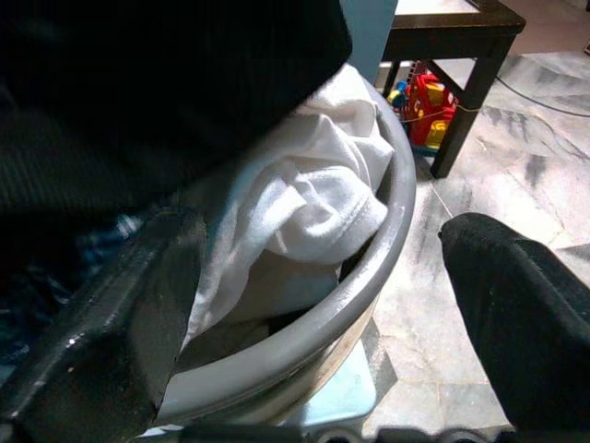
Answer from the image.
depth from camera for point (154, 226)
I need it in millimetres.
82mm

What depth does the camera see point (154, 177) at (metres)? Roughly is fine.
0.11m

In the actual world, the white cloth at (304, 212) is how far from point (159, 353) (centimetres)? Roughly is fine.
8cm

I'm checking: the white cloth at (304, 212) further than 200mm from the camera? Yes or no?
No

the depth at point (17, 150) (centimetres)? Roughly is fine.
9cm

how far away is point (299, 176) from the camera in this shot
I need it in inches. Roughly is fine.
6in

